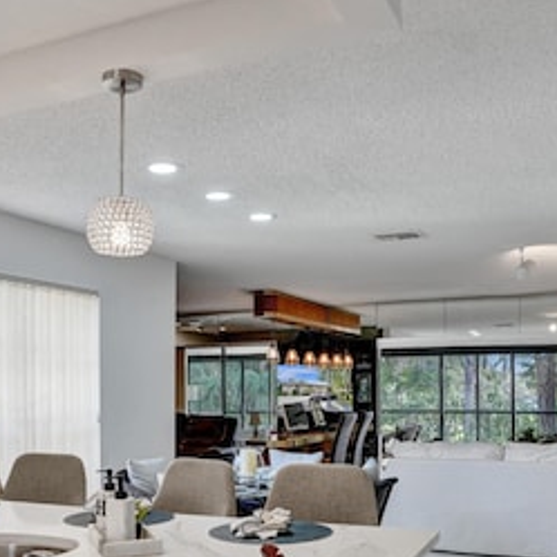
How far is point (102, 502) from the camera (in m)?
2.225
